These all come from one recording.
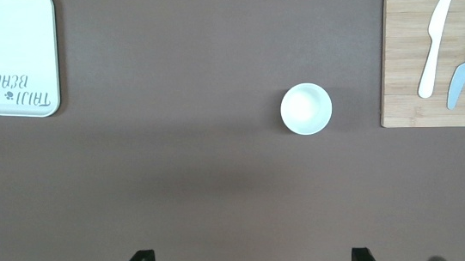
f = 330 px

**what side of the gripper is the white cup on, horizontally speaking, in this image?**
Right

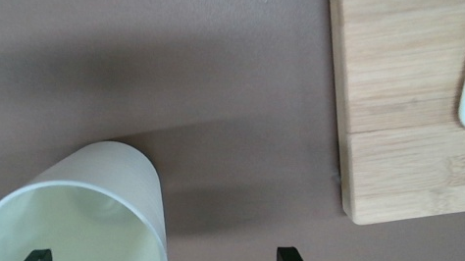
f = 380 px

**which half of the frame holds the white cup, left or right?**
Left

